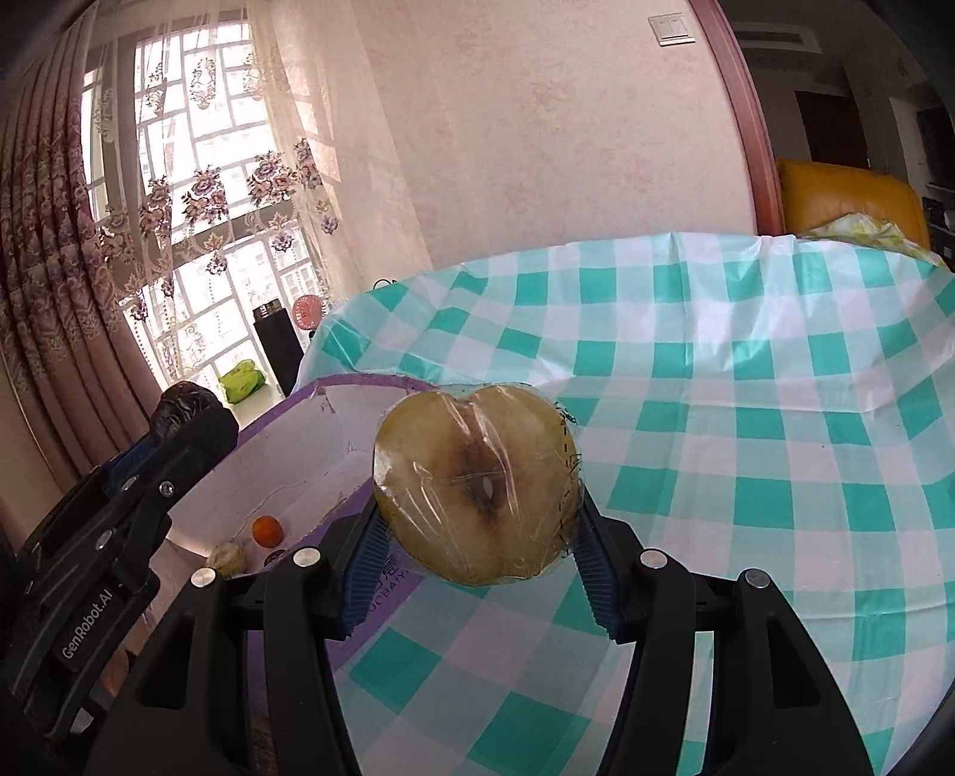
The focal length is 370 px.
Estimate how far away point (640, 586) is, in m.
0.070
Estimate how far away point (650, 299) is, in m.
0.467
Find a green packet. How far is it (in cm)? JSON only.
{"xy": [243, 378], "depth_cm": 87.3}
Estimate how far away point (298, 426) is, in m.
0.430
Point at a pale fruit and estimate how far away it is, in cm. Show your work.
Pixel: (476, 478)
Edge pixels: (376, 496), (577, 476)
Span in pixels = sqrt((577 - 376)^2 + (496 - 476)^2) = 202 px
Real span: about 5.9 cm
Distance from the camera = focal length * real span / span in pixels = 370 * 5.9 / 202 = 10.8 cm
